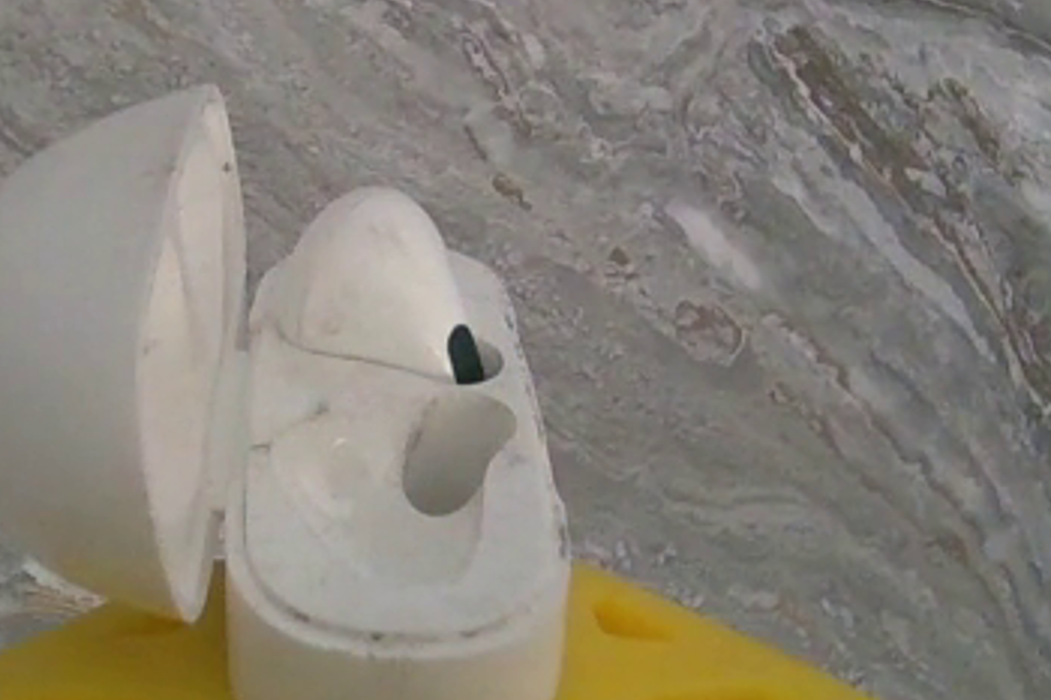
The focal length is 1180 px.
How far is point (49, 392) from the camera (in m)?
0.062
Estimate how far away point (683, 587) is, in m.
0.265
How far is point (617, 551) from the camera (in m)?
0.262
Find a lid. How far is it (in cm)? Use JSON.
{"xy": [88, 304], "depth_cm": 6.4}
